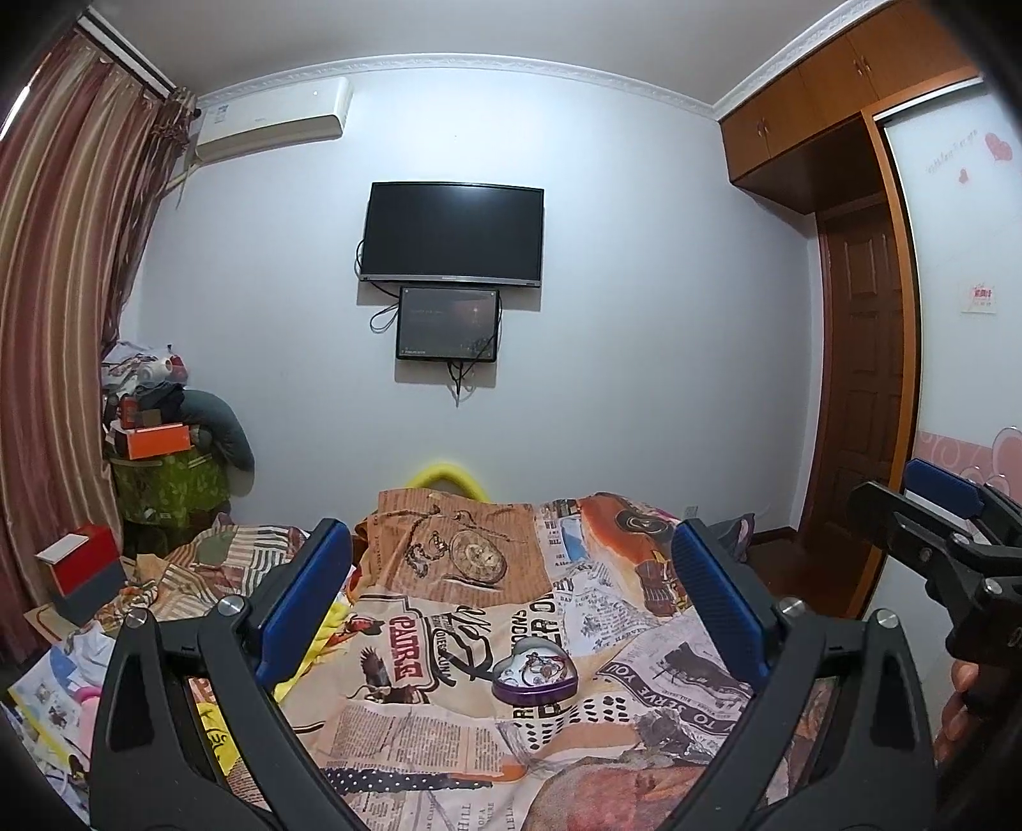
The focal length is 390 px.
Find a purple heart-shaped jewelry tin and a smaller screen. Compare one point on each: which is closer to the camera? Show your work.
Purple heart-shaped jewelry tin: pixel (535, 677), depth: about 39.0 cm
Smaller screen: pixel (447, 323), depth: about 149.6 cm
Compare the depths: 39.0 < 149.6
Closer: purple heart-shaped jewelry tin
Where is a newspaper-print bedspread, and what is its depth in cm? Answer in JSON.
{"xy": [409, 734], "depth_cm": 29.3}
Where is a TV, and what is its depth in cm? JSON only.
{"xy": [453, 233], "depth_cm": 145.7}
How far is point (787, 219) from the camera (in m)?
1.74
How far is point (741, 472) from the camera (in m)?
1.86
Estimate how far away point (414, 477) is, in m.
1.62
